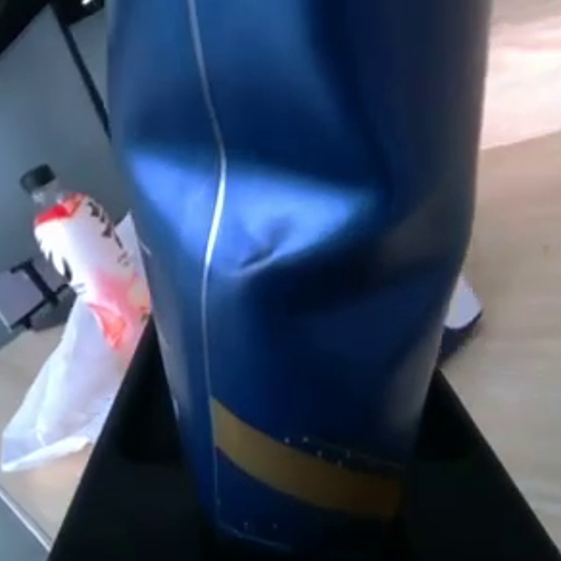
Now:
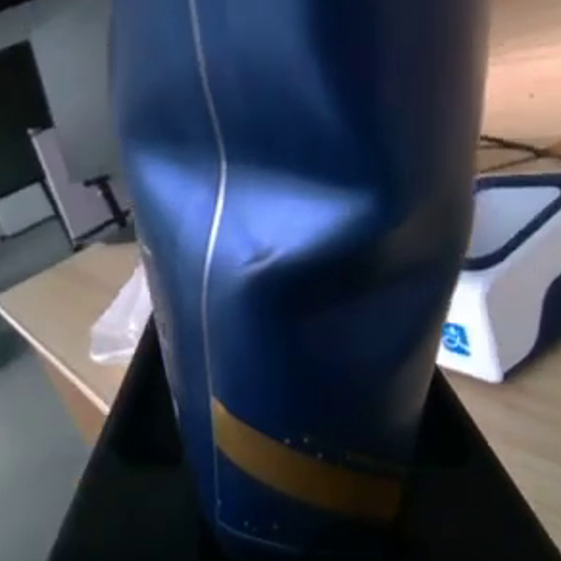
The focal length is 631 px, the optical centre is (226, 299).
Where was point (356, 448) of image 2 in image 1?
on the gripper
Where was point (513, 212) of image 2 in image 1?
hidden
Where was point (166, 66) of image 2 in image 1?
on the gripper
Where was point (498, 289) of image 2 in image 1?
hidden
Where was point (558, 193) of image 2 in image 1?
hidden
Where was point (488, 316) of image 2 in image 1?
hidden
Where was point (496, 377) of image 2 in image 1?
hidden
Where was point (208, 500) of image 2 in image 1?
on the gripper
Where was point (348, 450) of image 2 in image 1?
on the gripper
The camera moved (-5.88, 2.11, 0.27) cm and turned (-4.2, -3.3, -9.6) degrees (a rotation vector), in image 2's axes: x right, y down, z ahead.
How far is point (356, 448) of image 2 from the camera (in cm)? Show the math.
In image 1: it moves with the camera, so can't triangulate
Depth: about 6.2 cm
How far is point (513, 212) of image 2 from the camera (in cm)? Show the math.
In image 1: hidden, so can't triangulate
Depth: about 34.1 cm
